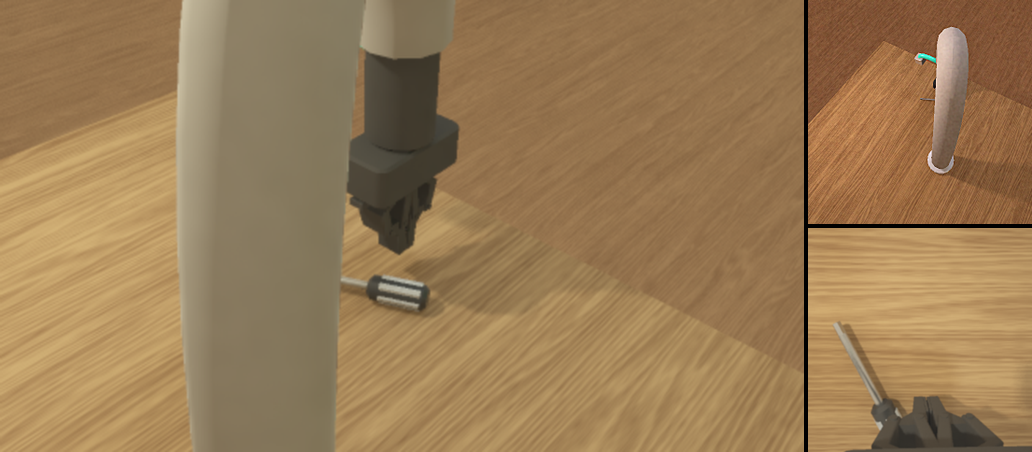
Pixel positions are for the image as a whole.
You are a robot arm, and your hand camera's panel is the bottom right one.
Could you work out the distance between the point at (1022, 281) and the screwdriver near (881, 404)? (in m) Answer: That's roughly 0.152 meters.
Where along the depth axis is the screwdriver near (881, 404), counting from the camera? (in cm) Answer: It's about 16.9 centimeters away.
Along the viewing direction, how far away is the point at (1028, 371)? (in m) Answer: Its depth is about 0.190 meters.
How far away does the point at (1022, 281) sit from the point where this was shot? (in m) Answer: It's about 0.173 meters away.
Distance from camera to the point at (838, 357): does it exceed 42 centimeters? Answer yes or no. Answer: no
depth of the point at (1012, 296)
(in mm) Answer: Looks like 175 millimeters.
